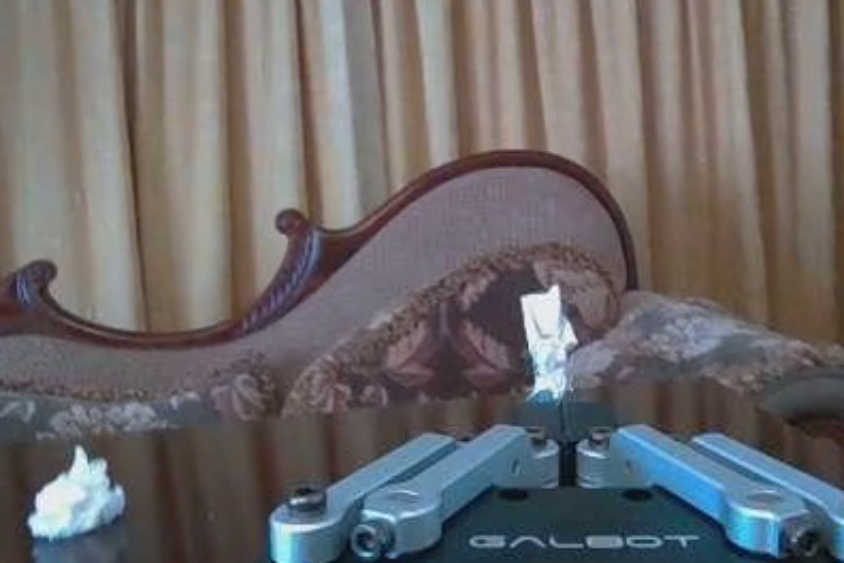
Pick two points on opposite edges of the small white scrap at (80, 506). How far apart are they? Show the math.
Real span ≈ 4.4 cm
Opposite edges: (51, 483), (104, 526)
Span in pixels = √((104 − 51)² + (526 − 483)²) = 68 px
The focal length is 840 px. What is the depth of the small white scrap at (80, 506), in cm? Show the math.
Depth = focal length × real span ÷ span in pixels = 840 × 4.4 ÷ 68 = 54.4 cm
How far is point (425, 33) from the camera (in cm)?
251.0
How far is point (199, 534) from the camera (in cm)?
52.7
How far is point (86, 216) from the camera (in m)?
2.37
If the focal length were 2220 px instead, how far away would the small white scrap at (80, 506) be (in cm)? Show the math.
Depth = focal length × real span ÷ span in pixels = 2220 × 4.4 ÷ 68 = 143.6 cm
